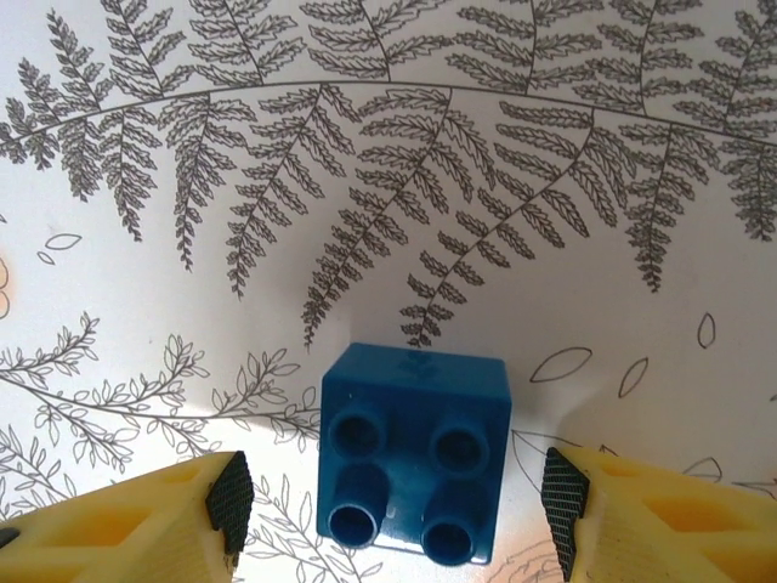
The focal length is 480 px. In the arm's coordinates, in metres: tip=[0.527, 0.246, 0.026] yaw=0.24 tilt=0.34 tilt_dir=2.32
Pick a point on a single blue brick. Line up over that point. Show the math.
Single blue brick: at (413, 450)
Spot straight below the gripper: (398, 471)
Offset right in the image ≈ 0.005 m
Offset up in the image ≈ 0.012 m
Image right, in the arm's axes = (cos(yaw), sin(yaw)) = (cos(0.24), sin(0.24)) = (0.971, 0.238)
Image up, in the arm's axes = (-sin(yaw), cos(yaw)) = (-0.238, 0.971)
Move = offset right · image right + offset up · image up = 0.005 · (0.971, 0.238) + 0.012 · (-0.238, 0.971) = (0.002, 0.013) m
Goal = tip + move = (0.527, 0.246) + (0.002, 0.013) = (0.529, 0.259) m
Distance to move = √(0.002² + 0.013²) = 0.013 m
Already lined up (within 0.02 m)? 0.013 < 0.02, so yes
